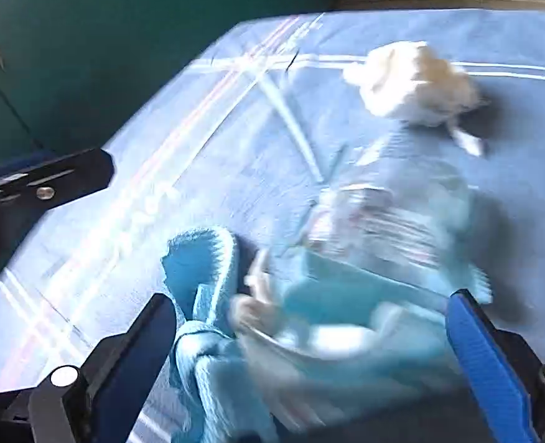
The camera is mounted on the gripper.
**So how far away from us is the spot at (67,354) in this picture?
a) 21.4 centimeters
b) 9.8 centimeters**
a

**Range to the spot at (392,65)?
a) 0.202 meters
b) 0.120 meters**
a

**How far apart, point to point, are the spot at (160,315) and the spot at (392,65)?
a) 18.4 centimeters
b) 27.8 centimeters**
a

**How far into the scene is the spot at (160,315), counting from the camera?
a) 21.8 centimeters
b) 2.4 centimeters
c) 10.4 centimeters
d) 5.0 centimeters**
c

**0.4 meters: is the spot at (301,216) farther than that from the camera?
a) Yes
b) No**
b

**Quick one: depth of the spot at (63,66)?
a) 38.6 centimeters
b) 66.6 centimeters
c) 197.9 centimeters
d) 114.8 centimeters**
b

